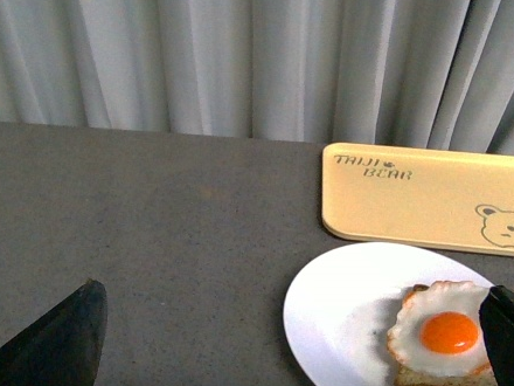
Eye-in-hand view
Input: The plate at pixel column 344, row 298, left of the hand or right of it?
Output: right
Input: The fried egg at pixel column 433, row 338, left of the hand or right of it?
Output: right
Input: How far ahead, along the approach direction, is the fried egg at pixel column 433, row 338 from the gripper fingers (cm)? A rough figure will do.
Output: 18
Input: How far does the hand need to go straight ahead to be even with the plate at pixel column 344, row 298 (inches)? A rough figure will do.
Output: 10
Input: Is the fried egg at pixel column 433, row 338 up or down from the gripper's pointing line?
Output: down
